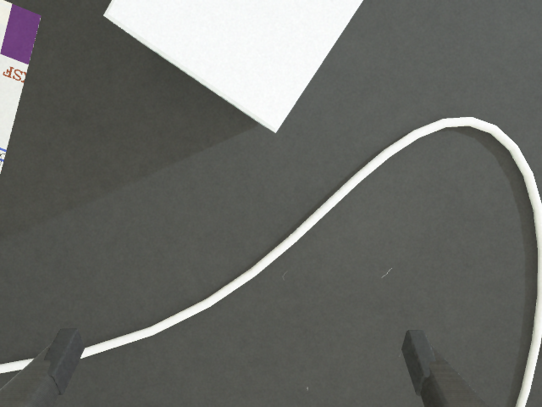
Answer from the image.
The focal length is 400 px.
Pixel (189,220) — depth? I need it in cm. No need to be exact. 19 centimeters
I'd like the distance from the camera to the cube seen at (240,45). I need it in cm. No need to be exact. 12 centimeters
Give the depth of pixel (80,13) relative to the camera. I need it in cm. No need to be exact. 17 centimeters
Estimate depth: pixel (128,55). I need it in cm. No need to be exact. 17 centimeters
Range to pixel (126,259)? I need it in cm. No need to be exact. 20 centimeters
